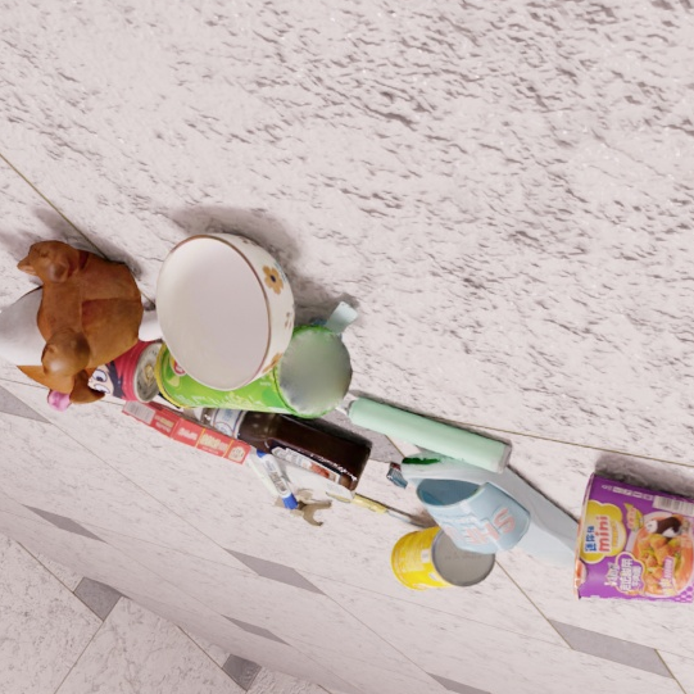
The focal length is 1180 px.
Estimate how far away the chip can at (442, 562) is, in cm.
130.6
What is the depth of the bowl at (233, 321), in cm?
86.3
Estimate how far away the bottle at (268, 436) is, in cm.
120.7
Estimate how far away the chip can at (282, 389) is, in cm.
97.6
